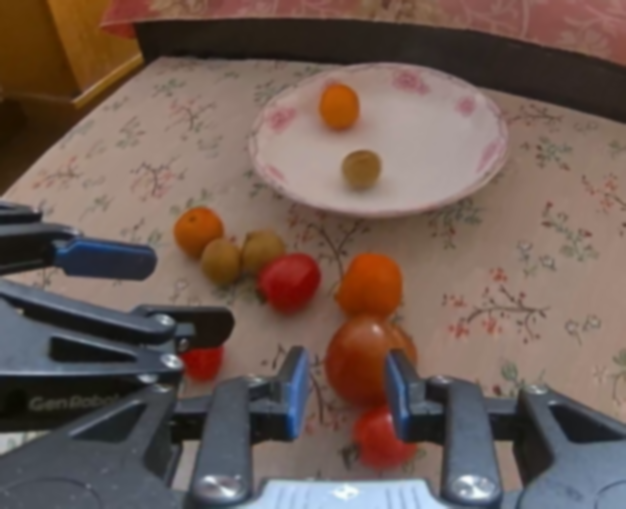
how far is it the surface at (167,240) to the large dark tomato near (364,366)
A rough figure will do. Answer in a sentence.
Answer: The surface at (167,240) and the large dark tomato near (364,366) sit about 17 centimeters from each other.
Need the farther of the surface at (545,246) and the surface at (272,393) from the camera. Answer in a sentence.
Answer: Comparing how far the surface at (545,246) and the surface at (272,393) are from the camera, the farther is the surface at (545,246).
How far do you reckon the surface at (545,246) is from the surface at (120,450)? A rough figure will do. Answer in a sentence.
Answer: The surface at (545,246) and the surface at (120,450) sit about 25 centimeters from each other.
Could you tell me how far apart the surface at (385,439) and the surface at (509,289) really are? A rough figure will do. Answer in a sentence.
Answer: A straight line from the surface at (385,439) to the surface at (509,289) would be 12 centimeters long.
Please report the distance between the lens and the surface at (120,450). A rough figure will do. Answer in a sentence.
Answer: Judging by eye, the surface at (120,450) is 6 centimeters from the camera.
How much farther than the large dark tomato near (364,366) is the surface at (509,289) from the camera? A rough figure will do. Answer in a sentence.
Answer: The front-to-back separation from the large dark tomato near (364,366) back to the surface at (509,289) is 5 centimeters.
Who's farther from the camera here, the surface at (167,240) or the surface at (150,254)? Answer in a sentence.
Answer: As for the surface at (167,240) and the surface at (150,254), the farther away is the surface at (167,240).
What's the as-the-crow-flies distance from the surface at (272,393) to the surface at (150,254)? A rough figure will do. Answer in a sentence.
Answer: The vector from the surface at (272,393) to the surface at (150,254) has a length of 12 centimeters.
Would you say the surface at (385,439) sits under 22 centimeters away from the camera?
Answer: yes
